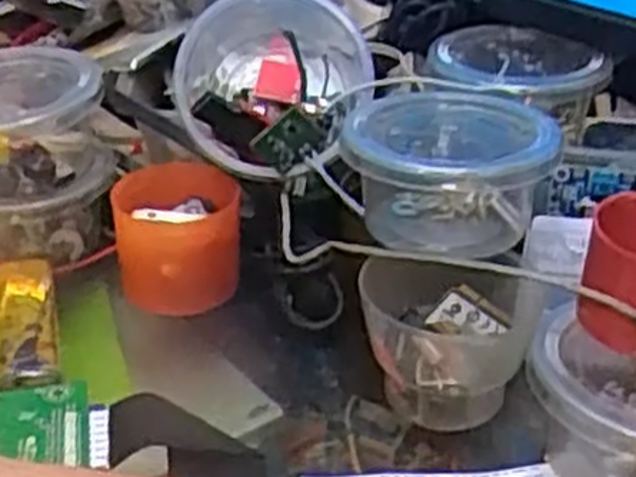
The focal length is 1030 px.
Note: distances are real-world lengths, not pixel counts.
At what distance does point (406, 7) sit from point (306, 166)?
0.467 ft

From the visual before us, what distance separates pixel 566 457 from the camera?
34.7 centimetres

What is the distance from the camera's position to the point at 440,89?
16.42 inches

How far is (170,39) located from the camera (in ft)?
1.714

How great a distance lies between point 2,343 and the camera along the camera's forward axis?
1.288 ft

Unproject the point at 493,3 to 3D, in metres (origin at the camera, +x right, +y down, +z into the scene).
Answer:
(0.080, -0.107, 0.468)

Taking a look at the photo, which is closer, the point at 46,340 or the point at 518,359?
the point at 518,359

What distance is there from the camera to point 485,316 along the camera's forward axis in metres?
0.376

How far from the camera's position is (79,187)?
1.437 feet

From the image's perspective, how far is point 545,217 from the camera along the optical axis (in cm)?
39.4

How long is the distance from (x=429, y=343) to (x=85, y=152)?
191 millimetres

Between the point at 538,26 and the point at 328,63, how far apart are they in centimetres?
10.0

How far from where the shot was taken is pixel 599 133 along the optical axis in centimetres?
42.8

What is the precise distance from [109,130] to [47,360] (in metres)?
0.181

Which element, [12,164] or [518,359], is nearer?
[518,359]

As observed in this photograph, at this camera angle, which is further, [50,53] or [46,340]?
[50,53]

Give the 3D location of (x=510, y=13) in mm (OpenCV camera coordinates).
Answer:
(88, -103, 469)

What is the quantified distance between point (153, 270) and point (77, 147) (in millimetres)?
77

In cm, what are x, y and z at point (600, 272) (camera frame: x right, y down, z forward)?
(9.2, 1.1, 33.5)

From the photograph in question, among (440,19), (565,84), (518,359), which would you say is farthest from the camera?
(440,19)

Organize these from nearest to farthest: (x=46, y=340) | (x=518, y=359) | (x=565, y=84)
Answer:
(x=518, y=359), (x=46, y=340), (x=565, y=84)

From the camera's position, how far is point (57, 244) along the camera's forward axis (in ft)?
1.501

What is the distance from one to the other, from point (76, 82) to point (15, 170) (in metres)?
0.046
